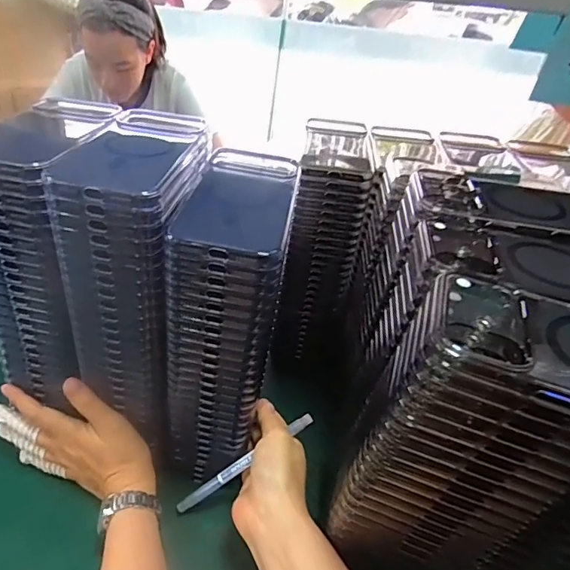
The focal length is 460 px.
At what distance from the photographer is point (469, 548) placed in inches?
11.34

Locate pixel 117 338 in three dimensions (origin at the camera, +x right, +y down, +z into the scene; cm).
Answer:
(-13.6, 4.3, 35.0)

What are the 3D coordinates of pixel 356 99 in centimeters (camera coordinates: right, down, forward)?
(26.8, -73.5, 191.0)

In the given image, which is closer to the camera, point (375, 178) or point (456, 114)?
point (375, 178)

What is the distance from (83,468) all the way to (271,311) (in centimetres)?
24.2

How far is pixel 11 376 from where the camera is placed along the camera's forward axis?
39.8 centimetres

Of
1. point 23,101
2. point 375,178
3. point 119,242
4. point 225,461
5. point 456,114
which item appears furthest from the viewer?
point 456,114

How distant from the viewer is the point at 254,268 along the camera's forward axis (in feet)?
0.976

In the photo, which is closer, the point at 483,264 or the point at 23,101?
the point at 483,264

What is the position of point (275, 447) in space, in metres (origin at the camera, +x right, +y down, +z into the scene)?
(-0.009, 0.133, 0.366)

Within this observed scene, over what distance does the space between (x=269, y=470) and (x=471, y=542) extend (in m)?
0.143

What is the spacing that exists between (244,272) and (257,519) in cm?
18.9

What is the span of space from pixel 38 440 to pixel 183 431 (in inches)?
5.59

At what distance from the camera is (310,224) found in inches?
20.66

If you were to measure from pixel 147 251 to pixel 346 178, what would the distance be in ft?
0.817

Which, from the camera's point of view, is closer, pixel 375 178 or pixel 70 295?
pixel 70 295

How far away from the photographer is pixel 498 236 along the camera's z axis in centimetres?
33.0

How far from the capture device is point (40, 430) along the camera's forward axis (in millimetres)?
395

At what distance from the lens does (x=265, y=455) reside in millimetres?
364

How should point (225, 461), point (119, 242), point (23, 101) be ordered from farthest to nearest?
point (23, 101)
point (225, 461)
point (119, 242)

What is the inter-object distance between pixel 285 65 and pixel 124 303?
183.0cm

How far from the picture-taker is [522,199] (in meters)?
0.371

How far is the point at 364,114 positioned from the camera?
1911 mm
